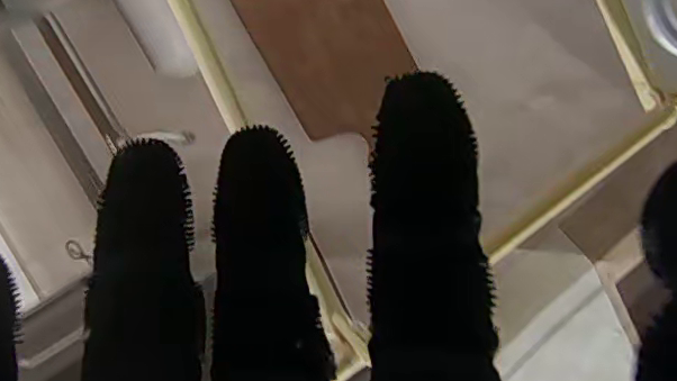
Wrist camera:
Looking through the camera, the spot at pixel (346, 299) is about 61.4 cm away.
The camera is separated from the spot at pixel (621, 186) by 77.8 cm.
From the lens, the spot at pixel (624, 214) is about 77.3 cm away.
